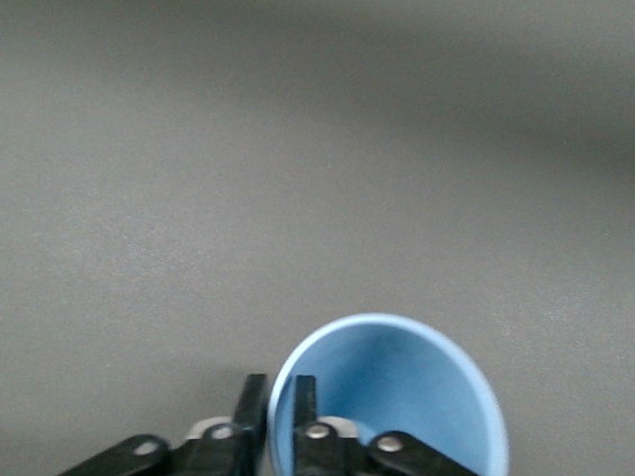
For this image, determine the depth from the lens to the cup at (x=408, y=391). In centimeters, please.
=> around 19.0 cm
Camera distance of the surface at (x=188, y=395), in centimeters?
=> around 25.7 cm
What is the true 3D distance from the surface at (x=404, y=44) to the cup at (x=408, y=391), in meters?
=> around 0.269 m
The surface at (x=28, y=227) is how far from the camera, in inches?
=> around 11.2 in
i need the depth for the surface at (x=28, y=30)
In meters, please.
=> around 0.333 m
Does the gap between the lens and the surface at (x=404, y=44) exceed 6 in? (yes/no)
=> yes
